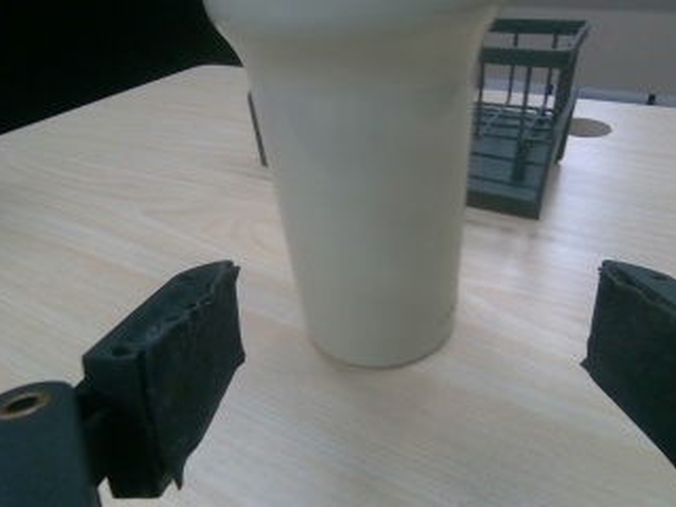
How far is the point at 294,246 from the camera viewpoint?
18.8cm

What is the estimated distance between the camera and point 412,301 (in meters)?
0.185

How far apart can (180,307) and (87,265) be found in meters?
0.259

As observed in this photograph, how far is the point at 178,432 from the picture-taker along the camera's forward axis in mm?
72

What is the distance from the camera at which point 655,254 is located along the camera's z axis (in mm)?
254

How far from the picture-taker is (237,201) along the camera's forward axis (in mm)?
349

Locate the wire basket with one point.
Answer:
(524, 117)

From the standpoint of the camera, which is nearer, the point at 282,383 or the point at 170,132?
the point at 282,383

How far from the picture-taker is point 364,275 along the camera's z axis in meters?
0.176

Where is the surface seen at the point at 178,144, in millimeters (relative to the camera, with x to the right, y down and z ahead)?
(-152, -104, 452)

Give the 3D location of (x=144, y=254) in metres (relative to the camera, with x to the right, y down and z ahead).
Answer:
(-0.123, 0.001, 0.304)

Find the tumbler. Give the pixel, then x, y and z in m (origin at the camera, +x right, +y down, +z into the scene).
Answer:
(374, 180), at (0.012, -0.024, 0.151)

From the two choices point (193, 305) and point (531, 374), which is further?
point (531, 374)

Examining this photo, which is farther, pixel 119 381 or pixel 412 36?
pixel 412 36

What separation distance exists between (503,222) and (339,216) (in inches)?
6.72

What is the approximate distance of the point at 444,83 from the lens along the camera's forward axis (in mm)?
137

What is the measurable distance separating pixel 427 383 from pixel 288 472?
68 millimetres

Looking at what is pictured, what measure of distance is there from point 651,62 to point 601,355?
1.681 metres

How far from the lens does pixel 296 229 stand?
0.590 feet
